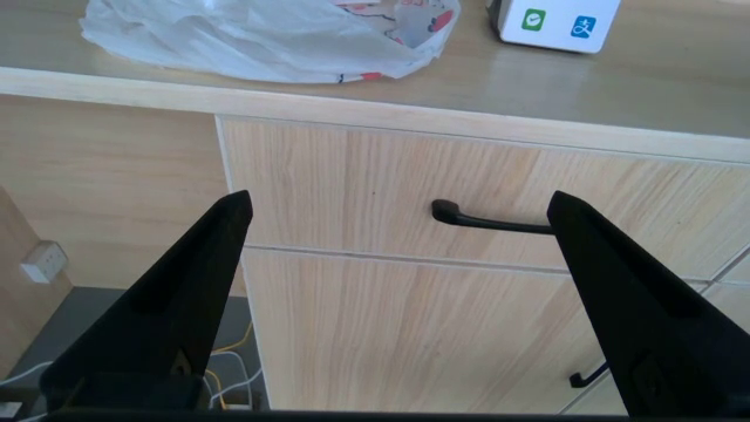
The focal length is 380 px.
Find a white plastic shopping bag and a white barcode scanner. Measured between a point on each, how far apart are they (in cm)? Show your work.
White plastic shopping bag: pixel (270, 40), depth ~ 22.3 cm
White barcode scanner: pixel (557, 21), depth ~ 33.3 cm
Difference in the image plane ~ 23.9 cm
Depth difference = 33.3 - 22.3 = 11.0 cm
Distance = sqrt(difference in the image plane**2 + depth difference**2) = sqrt(23.9**2 + 11.0**2) = 26.3 cm
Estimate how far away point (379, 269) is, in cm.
37.3
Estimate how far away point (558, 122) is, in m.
0.261
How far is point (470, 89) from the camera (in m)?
0.272
